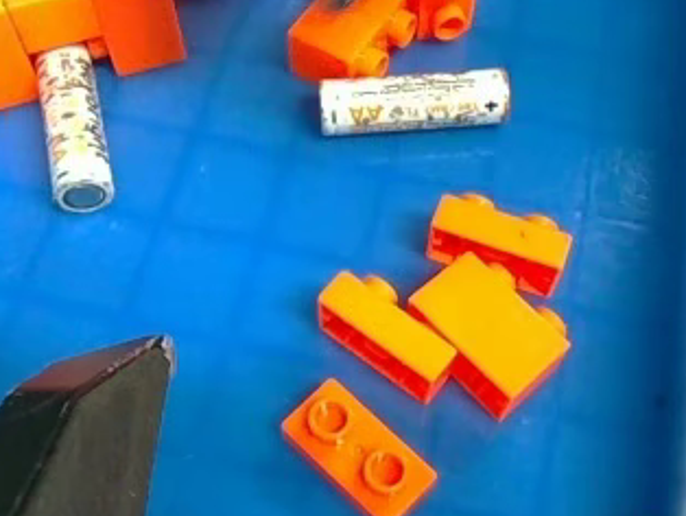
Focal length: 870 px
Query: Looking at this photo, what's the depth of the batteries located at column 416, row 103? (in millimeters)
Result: Estimated at 204 mm.
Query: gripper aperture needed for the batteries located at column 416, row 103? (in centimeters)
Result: I'd estimate 1.3 cm.
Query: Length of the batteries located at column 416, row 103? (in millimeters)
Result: Best guess, 45 mm.
